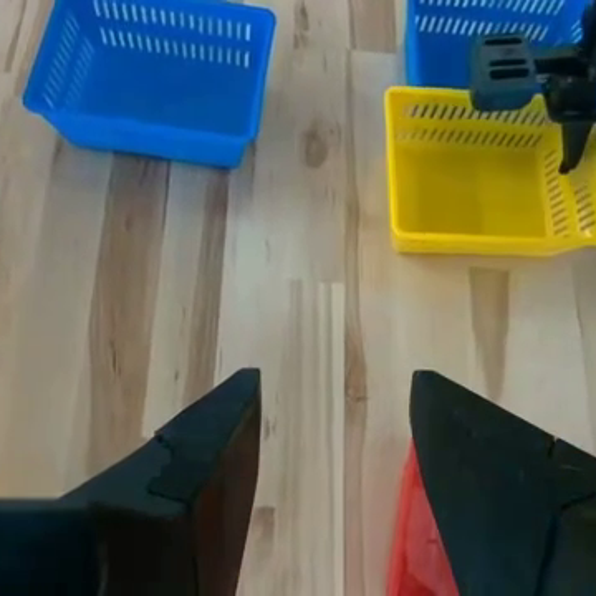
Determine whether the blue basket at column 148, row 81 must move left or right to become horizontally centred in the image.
right

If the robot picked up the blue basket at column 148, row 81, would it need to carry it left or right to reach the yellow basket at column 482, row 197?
right

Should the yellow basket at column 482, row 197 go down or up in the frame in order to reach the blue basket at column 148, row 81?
up

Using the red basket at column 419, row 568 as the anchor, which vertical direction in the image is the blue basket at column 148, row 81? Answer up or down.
up

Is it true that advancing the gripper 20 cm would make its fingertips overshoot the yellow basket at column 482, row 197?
No.

